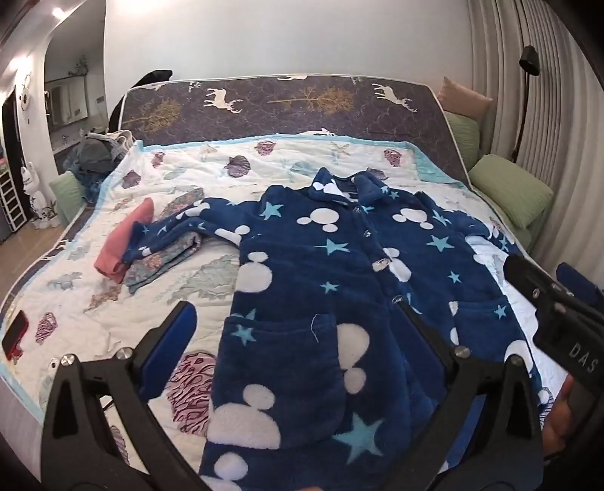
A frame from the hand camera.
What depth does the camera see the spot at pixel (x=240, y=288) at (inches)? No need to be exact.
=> Roughly 12 inches from the viewpoint.
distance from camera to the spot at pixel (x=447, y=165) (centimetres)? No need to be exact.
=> About 92 centimetres from the camera.
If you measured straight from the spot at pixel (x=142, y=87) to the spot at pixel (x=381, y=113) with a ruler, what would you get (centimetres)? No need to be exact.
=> I'd say 132 centimetres.
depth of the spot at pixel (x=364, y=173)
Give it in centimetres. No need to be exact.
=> The spot at pixel (x=364, y=173) sits about 56 centimetres away.
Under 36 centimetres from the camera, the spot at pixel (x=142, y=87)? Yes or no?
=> no
